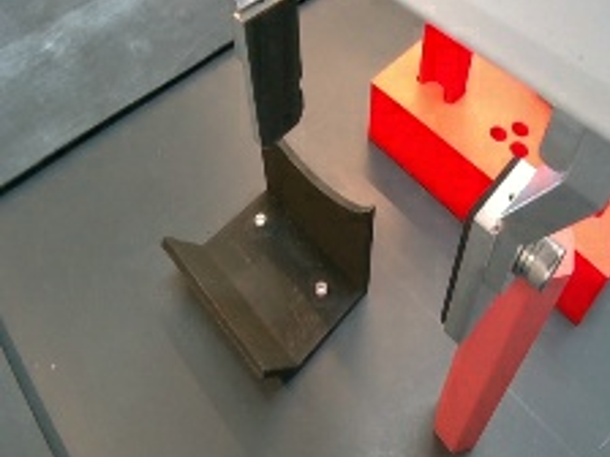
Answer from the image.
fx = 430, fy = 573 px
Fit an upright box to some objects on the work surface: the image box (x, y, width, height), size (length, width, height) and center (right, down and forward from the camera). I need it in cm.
black plastic bracket: [163, 144, 210, 234]; [11.7, 10.4, 6.1]; [-2.9, 2.8, 32.1] cm

